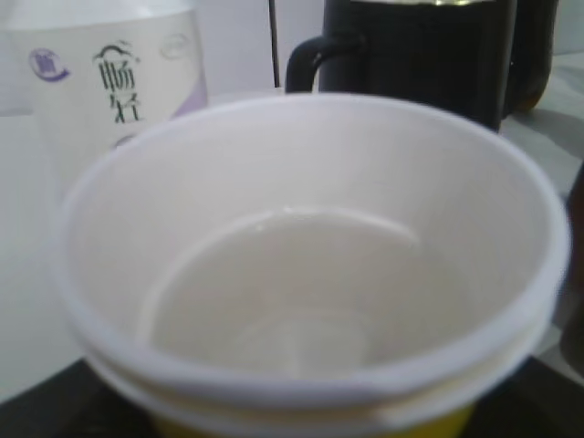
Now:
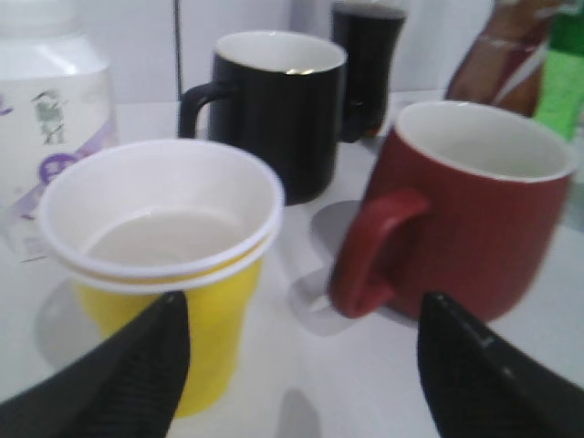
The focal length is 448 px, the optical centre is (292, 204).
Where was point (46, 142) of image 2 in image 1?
[117, 120]
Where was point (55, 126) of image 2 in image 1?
[127, 96]
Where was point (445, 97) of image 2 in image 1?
out of view
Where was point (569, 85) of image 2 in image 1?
out of view
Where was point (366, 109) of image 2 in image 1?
[522, 70]
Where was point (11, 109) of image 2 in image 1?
[67, 71]
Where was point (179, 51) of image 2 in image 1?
[275, 29]
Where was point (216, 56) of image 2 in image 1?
[332, 0]
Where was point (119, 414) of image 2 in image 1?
on the gripper
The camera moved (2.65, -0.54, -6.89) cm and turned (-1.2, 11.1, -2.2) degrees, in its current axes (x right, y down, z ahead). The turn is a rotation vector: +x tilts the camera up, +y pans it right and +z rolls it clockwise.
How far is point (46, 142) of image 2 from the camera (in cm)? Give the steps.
Same point in image 1: (117, 120)
Lens distortion: small
Corrected for the turn = (117, 120) rotated by (1.2, -11.1, 2.2) degrees = (10, 92)
Parallax in y = 92 − 142 = -50 px
Pixels from centre = 92 − 204 = -112 px
Depth = (focal length × move down − pixels from centre × move ahead) / parallax = (448 × (-0.54) − (-112) × (-6.89)) / (-50) = (-241.92 − 771.68) / (-50) = -1013.6 / (-50) = 20.3 cm
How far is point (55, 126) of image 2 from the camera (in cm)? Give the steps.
Same point in image 1: (127, 96)
Lens distortion: small
Corrected for the turn = (127, 96) rotated by (1.2, -11.1, 2.2) degrees = (23, 66)
Parallax in y = 66 − 126 = -60 px
Pixels from centre = 66 − 204 = -138 px
Depth = (focal length × move down − pixels from centre × move ahead) / parallax = (448 × (-0.54) − (-138) × (-6.89)) / (-60) = (-241.92 − 950.82) / (-60) = -1192.74 / (-60) = 19.9 cm
